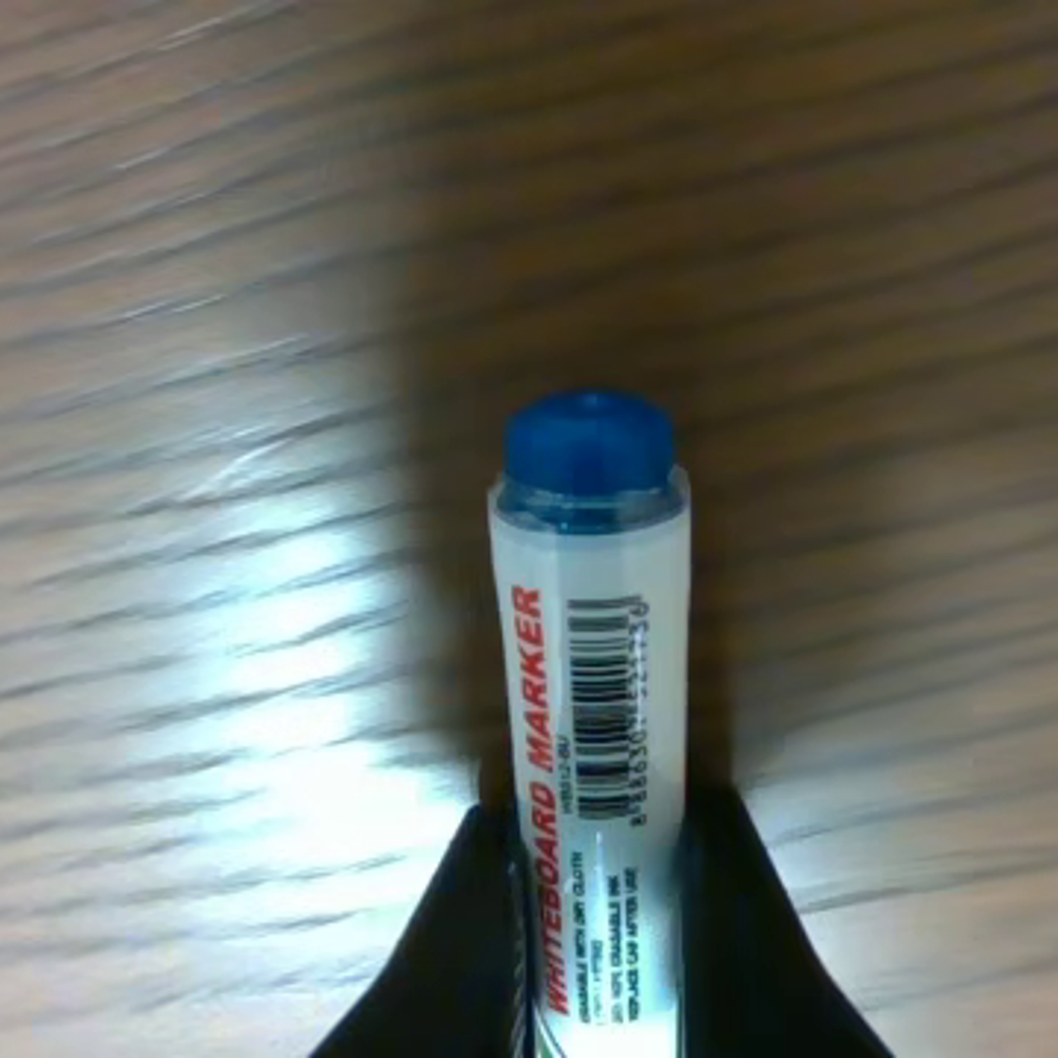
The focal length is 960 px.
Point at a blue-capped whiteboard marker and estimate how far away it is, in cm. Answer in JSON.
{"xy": [592, 486], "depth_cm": 7.3}
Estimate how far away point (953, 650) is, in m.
0.091
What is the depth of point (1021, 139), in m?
0.074
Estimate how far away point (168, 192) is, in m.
0.077
